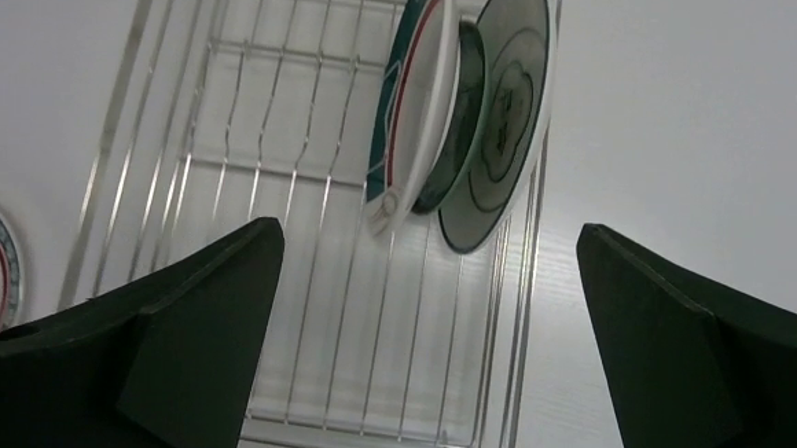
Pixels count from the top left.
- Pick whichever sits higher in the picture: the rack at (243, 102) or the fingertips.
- The rack at (243, 102).
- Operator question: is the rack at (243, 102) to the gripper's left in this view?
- yes
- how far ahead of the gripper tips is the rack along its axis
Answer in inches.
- Approx. 11.0 inches.
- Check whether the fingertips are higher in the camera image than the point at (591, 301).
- Yes.
